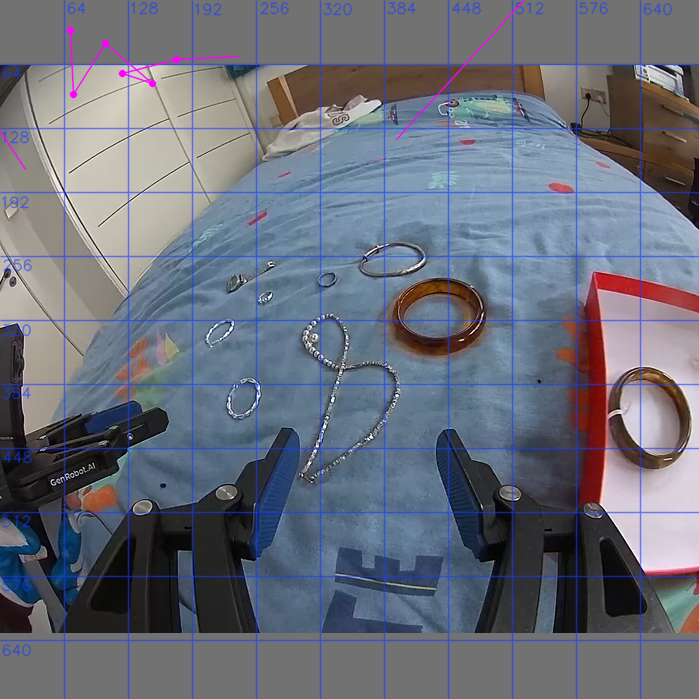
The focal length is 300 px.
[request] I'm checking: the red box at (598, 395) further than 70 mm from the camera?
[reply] yes
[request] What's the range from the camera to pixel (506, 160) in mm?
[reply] It's 457 mm away.
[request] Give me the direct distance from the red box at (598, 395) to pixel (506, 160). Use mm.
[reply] Around 555 mm, point to point.
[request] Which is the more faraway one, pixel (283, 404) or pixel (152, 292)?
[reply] Pixel (152, 292) is further away.
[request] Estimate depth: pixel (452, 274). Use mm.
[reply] Around 256 mm.
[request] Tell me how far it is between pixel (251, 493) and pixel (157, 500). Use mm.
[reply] Around 222 mm.
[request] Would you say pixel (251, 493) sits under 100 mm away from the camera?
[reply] yes
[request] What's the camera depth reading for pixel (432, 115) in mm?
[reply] 932 mm.
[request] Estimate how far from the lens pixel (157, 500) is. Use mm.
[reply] Estimated at 207 mm.
